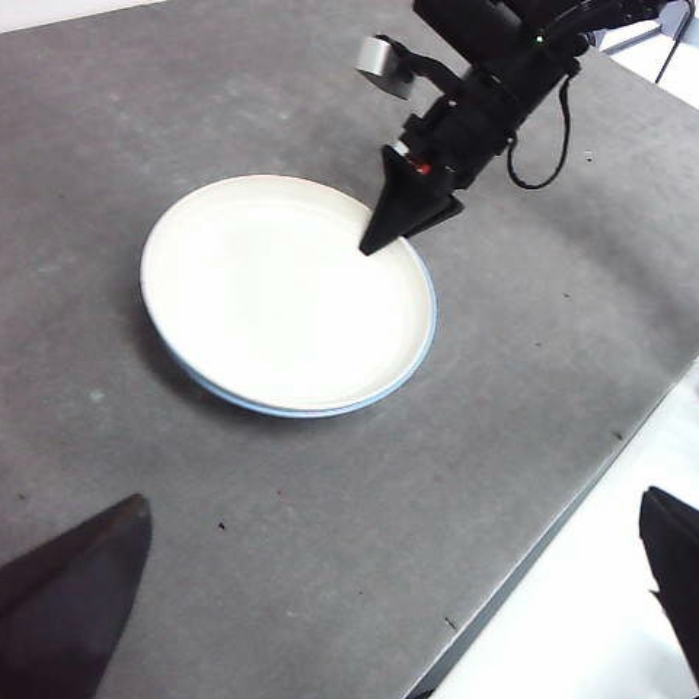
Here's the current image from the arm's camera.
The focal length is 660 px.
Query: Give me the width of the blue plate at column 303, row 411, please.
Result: 21.9 cm
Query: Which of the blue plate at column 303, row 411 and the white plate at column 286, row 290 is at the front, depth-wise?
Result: The blue plate
